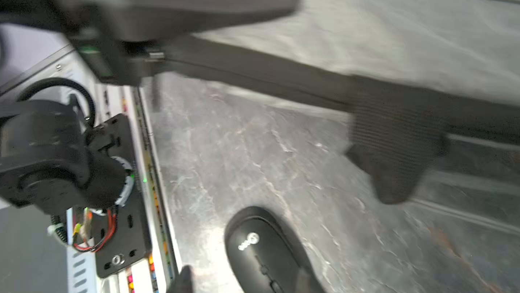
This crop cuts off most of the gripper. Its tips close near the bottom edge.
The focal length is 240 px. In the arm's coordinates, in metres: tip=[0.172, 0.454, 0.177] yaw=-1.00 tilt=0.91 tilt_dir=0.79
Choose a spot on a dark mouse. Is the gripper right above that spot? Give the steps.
Dark mouse: at (263, 262)
Spot straight below the gripper: (285, 271)
Gap right in the image ≈ -0.018 m
Gap up in the image ≈ 0.007 m
Image right, in the arm's axes = (cos(yaw), sin(yaw)) = (cos(-1.00), sin(-1.00)) = (0.540, -0.841)
Image up, in the arm's axes = (-sin(yaw), cos(yaw)) = (0.841, 0.540)
Move = gap right * image right + gap up * image up = -0.018 * (0.540, -0.841) + 0.007 * (0.841, 0.540) = (-0.004, 0.019) m
New position = tip + move = (0.172, 0.454) + (-0.004, 0.019) = (0.168, 0.473) m
Distance to move = sqrt((-0.004)^2 + 0.019^2) = 0.019 m
Lined up (within 0.02 m)? 0.019 < 0.02, so yes
